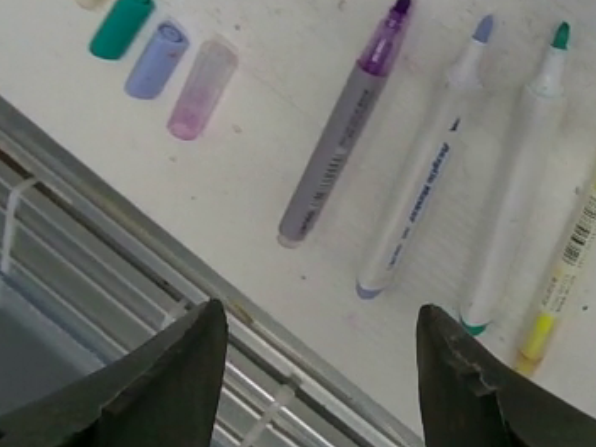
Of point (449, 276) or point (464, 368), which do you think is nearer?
point (464, 368)

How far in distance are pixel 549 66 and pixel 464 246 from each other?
0.07m

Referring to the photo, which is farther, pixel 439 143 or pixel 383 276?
pixel 383 276

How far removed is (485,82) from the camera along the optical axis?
7.94 inches

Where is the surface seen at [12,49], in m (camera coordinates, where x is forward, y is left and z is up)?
(0.296, 0.122, 0.075)

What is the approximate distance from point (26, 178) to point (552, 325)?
26.4 cm

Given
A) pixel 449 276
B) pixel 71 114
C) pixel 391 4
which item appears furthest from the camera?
pixel 71 114

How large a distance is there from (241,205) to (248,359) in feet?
0.31

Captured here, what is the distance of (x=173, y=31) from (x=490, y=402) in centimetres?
19.9

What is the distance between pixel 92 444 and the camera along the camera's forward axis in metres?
0.08

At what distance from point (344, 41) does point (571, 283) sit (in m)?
0.11

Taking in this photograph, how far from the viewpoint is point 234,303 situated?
0.31m

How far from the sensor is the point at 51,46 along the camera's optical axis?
0.932ft

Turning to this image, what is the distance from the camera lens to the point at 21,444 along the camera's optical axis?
0.241 ft

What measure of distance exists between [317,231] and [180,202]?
2.60 inches

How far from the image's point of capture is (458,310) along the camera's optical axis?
0.801 feet

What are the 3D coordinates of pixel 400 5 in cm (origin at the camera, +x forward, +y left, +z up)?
(19.9, -3.1, 6.5)

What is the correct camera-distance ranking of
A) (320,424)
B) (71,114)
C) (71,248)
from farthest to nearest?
(71,248) → (320,424) → (71,114)

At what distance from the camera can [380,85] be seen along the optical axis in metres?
0.21

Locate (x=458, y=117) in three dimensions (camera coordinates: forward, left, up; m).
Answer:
(0.204, -0.050, 0.033)

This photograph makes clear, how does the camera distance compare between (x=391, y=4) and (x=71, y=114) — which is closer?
(x=391, y=4)

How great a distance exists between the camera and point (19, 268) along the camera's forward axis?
376mm

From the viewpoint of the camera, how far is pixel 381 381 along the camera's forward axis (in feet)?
0.92
